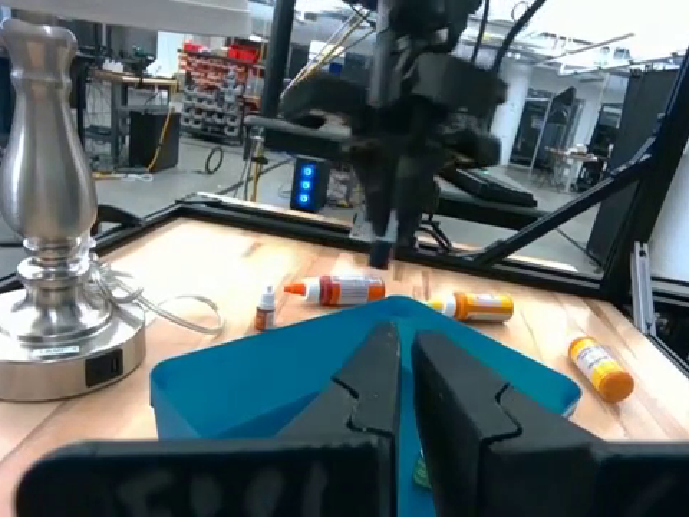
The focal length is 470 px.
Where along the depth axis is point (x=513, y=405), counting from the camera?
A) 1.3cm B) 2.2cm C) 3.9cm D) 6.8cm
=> D) 6.8cm
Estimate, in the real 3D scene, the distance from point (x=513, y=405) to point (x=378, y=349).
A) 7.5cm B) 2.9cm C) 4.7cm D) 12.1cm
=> B) 2.9cm
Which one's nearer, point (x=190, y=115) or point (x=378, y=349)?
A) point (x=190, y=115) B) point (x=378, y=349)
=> B) point (x=378, y=349)
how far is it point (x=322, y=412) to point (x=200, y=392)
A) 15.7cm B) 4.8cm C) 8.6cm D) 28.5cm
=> D) 28.5cm
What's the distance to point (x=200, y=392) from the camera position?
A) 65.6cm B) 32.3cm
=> B) 32.3cm
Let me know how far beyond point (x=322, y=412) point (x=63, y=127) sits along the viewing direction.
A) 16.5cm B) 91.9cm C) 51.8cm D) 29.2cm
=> D) 29.2cm
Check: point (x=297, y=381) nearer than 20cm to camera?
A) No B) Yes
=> A) No
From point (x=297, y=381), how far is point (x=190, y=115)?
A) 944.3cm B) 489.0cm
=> B) 489.0cm
